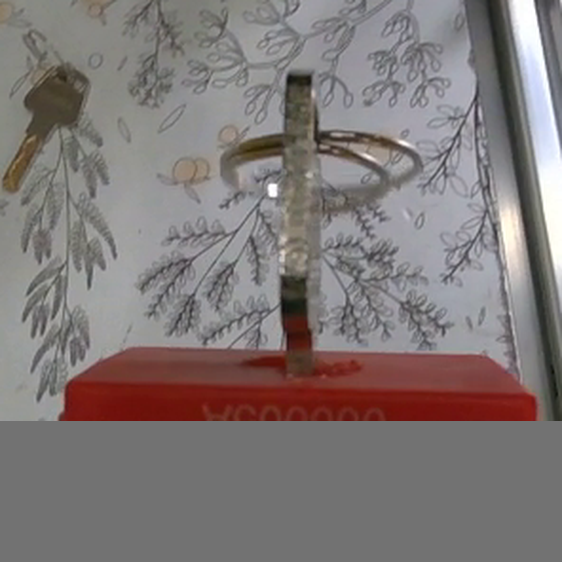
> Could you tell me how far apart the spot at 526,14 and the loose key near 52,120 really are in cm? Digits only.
18.0
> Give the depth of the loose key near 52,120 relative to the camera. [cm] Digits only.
28.4
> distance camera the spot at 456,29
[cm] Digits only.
27.0
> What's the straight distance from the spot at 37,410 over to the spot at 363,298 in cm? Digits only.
11.7
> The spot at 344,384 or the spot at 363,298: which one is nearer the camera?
spot at 344,384
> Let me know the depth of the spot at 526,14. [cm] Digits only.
26.8
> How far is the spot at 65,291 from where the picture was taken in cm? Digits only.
26.1
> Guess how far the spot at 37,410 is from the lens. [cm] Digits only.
24.8
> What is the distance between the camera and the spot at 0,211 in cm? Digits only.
27.6
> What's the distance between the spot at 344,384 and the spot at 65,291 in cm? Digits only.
21.9
